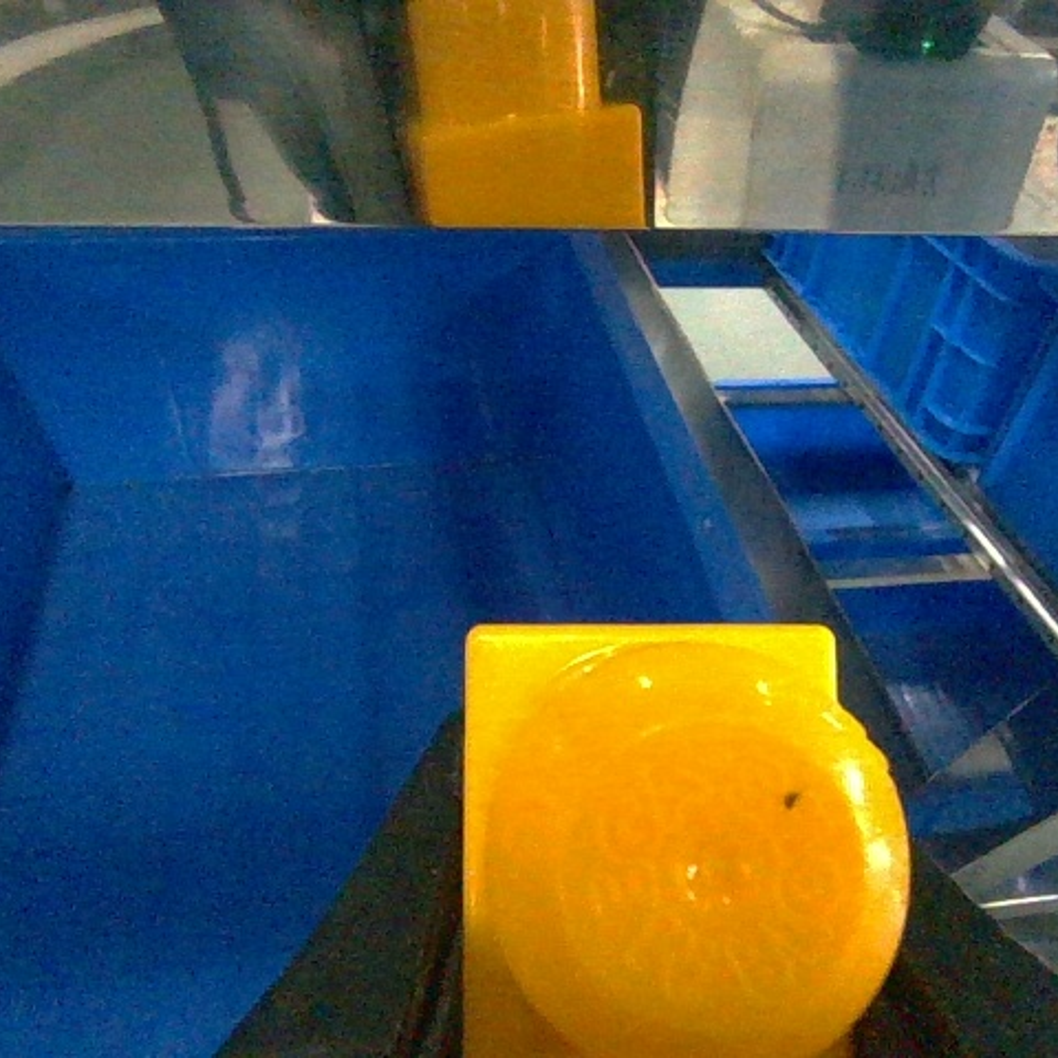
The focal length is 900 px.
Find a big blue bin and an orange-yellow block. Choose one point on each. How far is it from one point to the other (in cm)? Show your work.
Big blue bin: at (170, 508), depth ~ 56.2 cm
Orange-yellow block: at (684, 882), depth ~ 6.2 cm
Gap across the image ~ 24.5 cm
Depth gap = 56.2 - 6.2 = 50.0 cm
Total distance = sqrt(gap across the image**2 + depth gap**2) = sqrt(24.5**2 + 50.0**2) = 55.7 cm
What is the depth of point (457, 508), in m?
0.574
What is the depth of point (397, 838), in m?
0.072
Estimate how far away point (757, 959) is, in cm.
6.1
